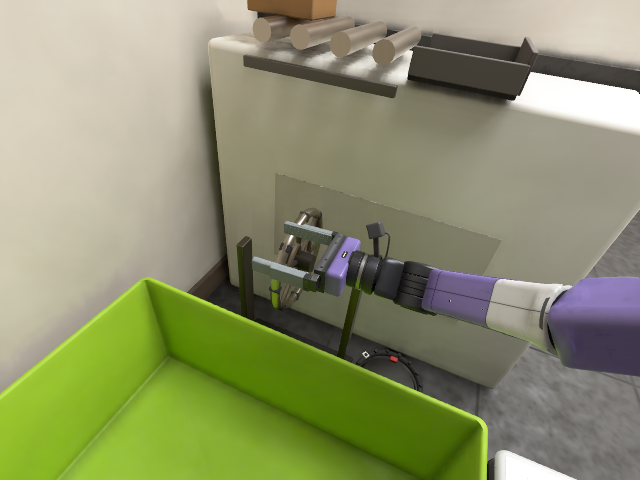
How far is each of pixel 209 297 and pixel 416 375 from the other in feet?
2.544

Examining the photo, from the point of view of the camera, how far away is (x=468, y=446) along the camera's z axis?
2.275ft

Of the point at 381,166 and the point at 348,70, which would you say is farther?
the point at 381,166

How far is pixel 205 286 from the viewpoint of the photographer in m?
1.253

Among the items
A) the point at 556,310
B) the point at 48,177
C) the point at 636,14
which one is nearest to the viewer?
the point at 556,310

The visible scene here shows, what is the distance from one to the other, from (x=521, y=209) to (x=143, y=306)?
3.092 ft

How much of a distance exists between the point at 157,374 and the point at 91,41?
86.4cm

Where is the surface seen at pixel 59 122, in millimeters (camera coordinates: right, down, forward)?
(-476, -215, 629)

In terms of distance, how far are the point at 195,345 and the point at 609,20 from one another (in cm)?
130.2

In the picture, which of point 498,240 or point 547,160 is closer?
point 547,160

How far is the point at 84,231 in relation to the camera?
74.7 centimetres

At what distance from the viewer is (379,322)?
1.127 m

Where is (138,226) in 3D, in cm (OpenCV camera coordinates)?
(-46.7, -3.5, 88.6)

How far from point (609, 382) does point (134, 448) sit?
4.873 ft

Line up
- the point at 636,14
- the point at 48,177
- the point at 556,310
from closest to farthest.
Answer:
the point at 556,310, the point at 48,177, the point at 636,14

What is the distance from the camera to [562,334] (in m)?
0.322

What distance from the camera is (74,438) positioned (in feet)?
2.680

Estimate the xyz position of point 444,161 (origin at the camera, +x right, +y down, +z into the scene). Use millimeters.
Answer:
(275, -173, 760)

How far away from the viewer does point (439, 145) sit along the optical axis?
2.446 ft

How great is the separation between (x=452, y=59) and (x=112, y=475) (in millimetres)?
1170

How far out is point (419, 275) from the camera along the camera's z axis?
0.530 metres

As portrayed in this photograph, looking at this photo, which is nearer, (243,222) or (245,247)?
(245,247)

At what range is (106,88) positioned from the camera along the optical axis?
0.691m
